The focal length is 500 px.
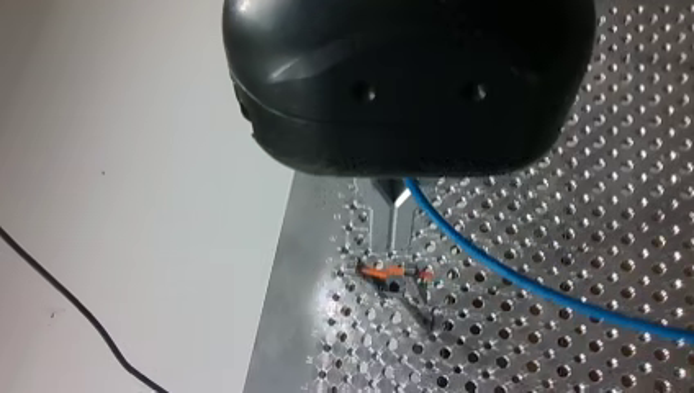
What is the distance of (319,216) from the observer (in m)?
0.434

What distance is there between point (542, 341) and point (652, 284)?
86 millimetres

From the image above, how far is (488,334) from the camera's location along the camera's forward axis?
0.365 metres

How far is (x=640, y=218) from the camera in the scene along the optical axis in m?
0.368

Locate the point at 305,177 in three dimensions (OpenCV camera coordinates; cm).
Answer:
(-4.2, -2.7, 45.1)

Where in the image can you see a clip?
(390, 272)

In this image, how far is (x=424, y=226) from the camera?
40.7 centimetres

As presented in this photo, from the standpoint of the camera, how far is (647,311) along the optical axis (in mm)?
346

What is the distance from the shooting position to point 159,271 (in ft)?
1.510

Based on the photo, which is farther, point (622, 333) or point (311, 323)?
point (311, 323)

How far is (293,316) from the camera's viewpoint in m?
0.405

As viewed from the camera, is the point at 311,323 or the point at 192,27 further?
the point at 192,27

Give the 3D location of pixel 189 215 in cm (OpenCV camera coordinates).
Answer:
(-15.4, 0.8, 47.4)

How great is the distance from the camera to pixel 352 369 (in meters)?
0.379

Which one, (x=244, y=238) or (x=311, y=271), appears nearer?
(x=311, y=271)

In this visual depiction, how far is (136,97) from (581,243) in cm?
46.8

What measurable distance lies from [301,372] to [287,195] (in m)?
0.156

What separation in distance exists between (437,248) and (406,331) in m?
0.070
